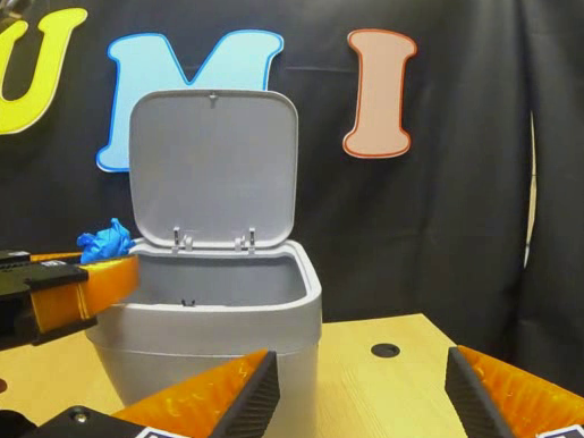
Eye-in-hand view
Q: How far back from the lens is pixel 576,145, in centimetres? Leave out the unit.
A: 54
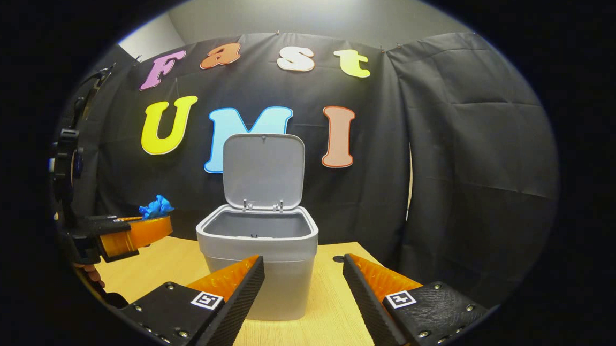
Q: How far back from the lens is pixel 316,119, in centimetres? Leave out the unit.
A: 69
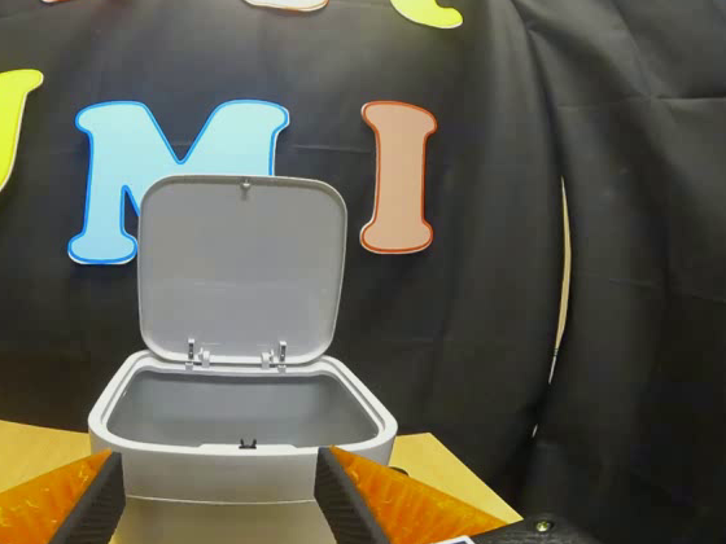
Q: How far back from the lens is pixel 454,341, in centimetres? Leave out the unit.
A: 83
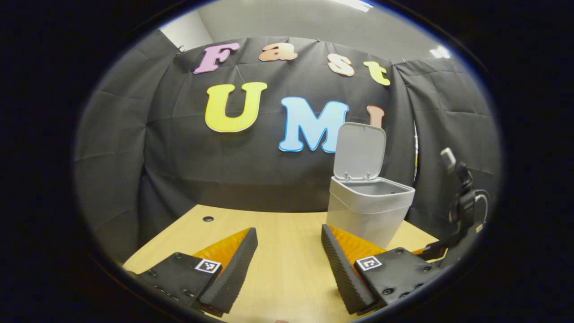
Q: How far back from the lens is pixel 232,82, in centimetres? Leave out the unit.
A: 64
